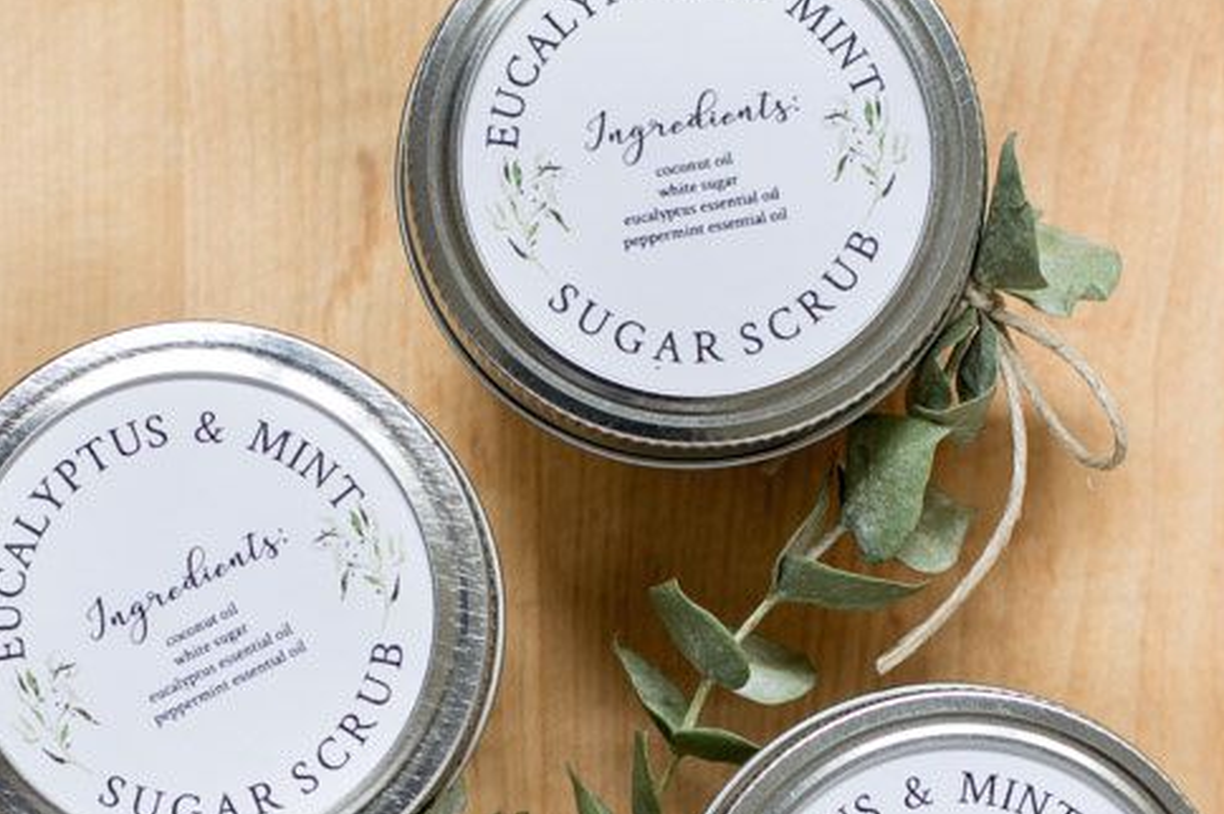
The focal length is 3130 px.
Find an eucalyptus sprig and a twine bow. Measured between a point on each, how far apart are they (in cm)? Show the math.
Eucalyptus sprig: pixel (866, 524), depth: about 39.7 cm
Twine bow: pixel (1017, 431), depth: about 40.1 cm
Offset across the image: about 2.3 cm
Depth offset = 40.1 - 39.7 = 0.4 cm
Distance = sqrt(offset across the image^2 + depth offset^2) = sqrt(2.3^2 + 0.4^2) = 2.3 cm
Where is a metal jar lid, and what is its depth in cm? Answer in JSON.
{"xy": [206, 615], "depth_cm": 38.1}
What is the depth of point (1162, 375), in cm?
41.9
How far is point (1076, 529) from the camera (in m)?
0.419
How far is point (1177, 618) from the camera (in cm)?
41.9
